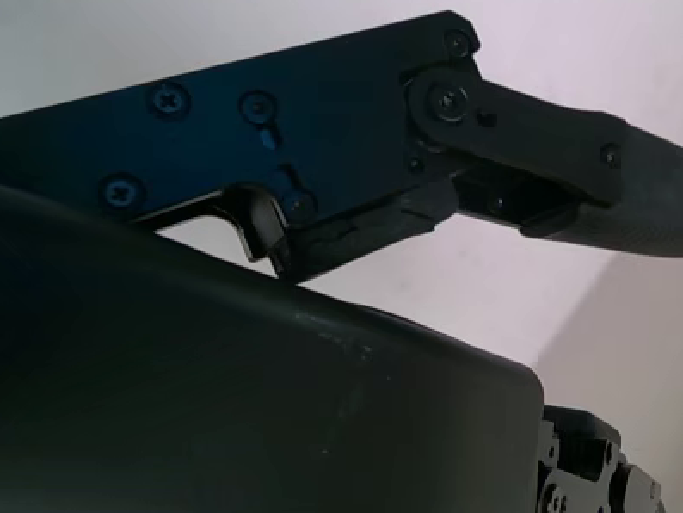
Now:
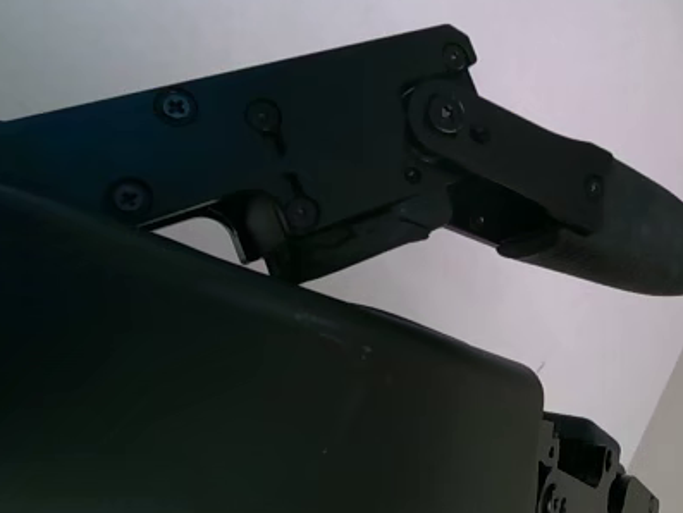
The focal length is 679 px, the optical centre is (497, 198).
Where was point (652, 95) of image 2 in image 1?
[614, 17]
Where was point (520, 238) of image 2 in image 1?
on the gripper
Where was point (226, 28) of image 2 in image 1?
out of view
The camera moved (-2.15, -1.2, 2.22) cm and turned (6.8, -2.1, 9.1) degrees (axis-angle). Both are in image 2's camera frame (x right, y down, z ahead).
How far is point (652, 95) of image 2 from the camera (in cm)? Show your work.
Match in image 1: (614, 17)
Lens distortion: small
With the camera's turn undone = (614, 17) rotated by (-6.8, 2.1, -9.1) degrees = (613, 82)
Parallax in x = 613 − 652 = -39 px
Pixels from centre = 613 − 497 = 116 px
Depth = (focal length × move right − pixels from centre × move ahead) / parallax = (679 × (-2.15) − 116 × 2.22) / (-39) = (-1459.85 − 257.52) / (-39) = -1717.37 / (-39) = 44.0 cm
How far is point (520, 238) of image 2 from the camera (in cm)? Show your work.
Match in image 1: it moves with the camera, so can't triangulate
Depth by eye ≈ 10.4 cm
